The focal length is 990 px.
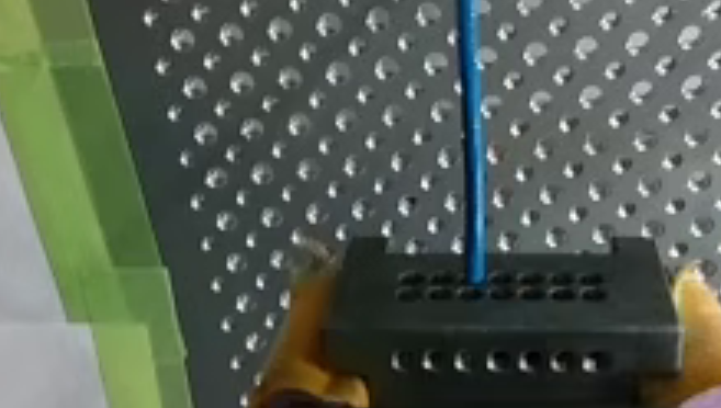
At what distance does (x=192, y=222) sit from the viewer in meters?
0.440

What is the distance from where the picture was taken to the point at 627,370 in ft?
0.372

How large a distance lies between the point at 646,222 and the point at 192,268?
0.198m

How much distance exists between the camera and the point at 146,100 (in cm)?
42.1

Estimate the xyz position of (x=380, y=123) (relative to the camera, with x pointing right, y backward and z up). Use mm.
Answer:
(8, -405, 33)

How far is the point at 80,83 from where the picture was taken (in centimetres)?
42.3

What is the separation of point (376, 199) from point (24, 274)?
0.165 metres

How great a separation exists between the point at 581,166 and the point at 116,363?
9.16 inches

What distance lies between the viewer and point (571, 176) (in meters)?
0.399

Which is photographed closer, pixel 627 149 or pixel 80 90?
pixel 627 149

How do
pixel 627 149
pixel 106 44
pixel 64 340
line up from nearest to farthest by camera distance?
1. pixel 627 149
2. pixel 106 44
3. pixel 64 340

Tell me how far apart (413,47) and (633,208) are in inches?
4.45

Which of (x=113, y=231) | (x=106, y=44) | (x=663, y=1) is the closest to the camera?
(x=663, y=1)

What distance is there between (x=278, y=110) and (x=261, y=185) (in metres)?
0.035

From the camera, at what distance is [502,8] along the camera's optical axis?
377 millimetres

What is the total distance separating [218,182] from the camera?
432 mm

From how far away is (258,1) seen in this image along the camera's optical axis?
0.395 metres

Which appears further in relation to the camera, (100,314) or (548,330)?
(100,314)

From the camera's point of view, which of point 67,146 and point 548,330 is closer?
point 548,330

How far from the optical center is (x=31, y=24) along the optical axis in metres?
0.417

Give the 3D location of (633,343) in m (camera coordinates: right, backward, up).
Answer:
(0.031, -0.112, -0.016)

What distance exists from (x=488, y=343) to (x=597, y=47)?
0.929ft

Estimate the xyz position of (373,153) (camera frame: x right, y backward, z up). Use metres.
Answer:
(0.005, -0.411, 0.021)
